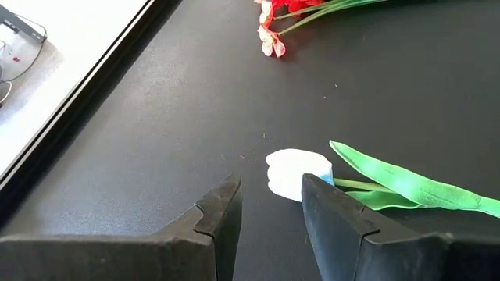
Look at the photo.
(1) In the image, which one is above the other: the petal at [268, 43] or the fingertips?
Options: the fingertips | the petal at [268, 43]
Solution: the petal at [268, 43]
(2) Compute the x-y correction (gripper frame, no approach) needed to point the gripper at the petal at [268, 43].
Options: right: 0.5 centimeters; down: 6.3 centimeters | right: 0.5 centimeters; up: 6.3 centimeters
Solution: right: 0.5 centimeters; up: 6.3 centimeters
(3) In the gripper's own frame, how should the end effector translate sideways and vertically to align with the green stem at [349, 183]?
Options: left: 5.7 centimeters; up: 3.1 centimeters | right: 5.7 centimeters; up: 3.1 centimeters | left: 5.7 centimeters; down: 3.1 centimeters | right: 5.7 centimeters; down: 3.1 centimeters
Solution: right: 5.7 centimeters; down: 3.1 centimeters
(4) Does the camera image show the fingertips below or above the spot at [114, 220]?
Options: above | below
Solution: above
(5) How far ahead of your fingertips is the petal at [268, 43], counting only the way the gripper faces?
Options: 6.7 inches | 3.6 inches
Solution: 6.7 inches
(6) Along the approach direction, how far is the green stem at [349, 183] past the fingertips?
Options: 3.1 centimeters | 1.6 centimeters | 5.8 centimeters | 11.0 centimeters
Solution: 5.8 centimeters
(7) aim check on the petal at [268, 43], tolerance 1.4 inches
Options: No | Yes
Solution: No
